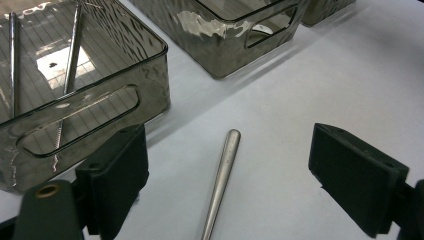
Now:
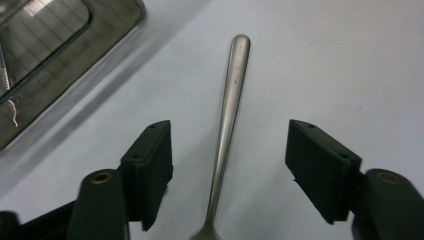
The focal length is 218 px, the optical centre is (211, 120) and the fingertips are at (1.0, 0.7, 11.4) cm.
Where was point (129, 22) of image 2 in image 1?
[157, 110]
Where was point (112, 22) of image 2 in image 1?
[146, 109]
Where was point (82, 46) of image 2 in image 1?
[122, 122]
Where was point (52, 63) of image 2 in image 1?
[97, 132]
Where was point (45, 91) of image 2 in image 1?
[83, 150]
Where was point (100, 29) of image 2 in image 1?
[137, 113]
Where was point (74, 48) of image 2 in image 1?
[116, 123]
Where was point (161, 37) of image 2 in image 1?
[177, 123]
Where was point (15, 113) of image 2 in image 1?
[56, 162]
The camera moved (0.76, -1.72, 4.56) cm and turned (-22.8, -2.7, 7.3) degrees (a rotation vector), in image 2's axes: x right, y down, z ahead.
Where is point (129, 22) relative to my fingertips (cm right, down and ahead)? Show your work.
Match in image 1: (157, 110)
Lens distortion: small
Without the rotation = (157, 110) rotated by (22.8, 2.7, -7.3) degrees = (156, 25)
Disparity in x = 156 - 129 = 27 px
Pixels from centre = 156 - 211 = -55 px
Depth = (focal length × move right - pixels from centre × move ahead) / disparity = (218 × 0.76 - (-55) × 4.56) / 27 = (165.68 - (-250.8)) / 27 = 416.48 / 27 = 15.4 cm
Right of the camera = (x - centre x) × depth / focal length = (129 - 211) × 15.4 / 218 = -5.8 cm
Down from the camera = (y - centre y) × depth / focal length = (22 - 120) × 15.4 / 218 = -6.9 cm
From the fingertips = (right, down, depth) - fingertips = (-5.8, -6.9, 15.4) - (1.0, 0.7, 11.4) = (-6.8, -7.6, 4.0) cm
Between the fingers? no
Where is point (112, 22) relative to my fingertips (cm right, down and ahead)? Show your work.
Match in image 1: (146, 109)
Lens distortion: small
Without the rotation = (146, 109) rotated by (22.8, 2.7, -7.3) degrees = (145, 25)
Disparity in x = 145 - 112 = 33 px
Pixels from centre = 145 - 211 = -66 px
Depth = (focal length × move right - pixels from centre × move ahead) / disparity = (218 × 0.76 - (-66) × 4.56) / 33 = (165.68 - (-300.96)) / 33 = 466.64 / 33 = 14.1 cm
Right of the camera ≈ -6.6 cm
Down from the camera ≈ -6.4 cm
From the fingertips = (right, down, depth) - fingertips = (-6.6, -6.4, 14.1) - (1.0, 0.7, 11.4) = (-7.6, -7.1, 2.7) cm
Between the fingers? no
